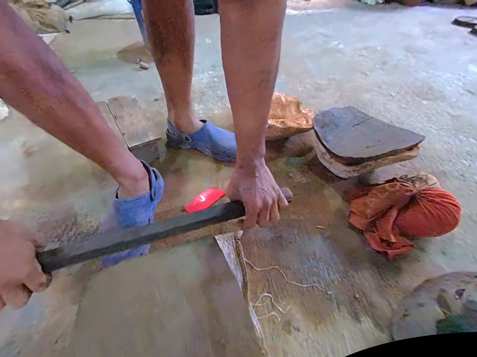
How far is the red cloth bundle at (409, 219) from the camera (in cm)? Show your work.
Opposite edges: (353, 226), (458, 200)
Actual size ≈ 25.6 cm
Size in pixels = √((458 − 353)² + (226 − 200)²) = 108 px
Focal length ≈ 220 px
Depth = focal length × actual size ÷ size in pixels = 220 × 25.6 ÷ 108 = 52.1 cm
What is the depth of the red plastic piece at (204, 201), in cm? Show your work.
Opposite edges: (187, 212), (220, 188)
Actual size ≈ 10.9 cm
Size in pixels = √((220 − 187)² + (212 − 188)²) = 41 px
Depth = focal length × actual size ÷ size in pixels = 220 × 10.9 ÷ 41 = 58.5 cm
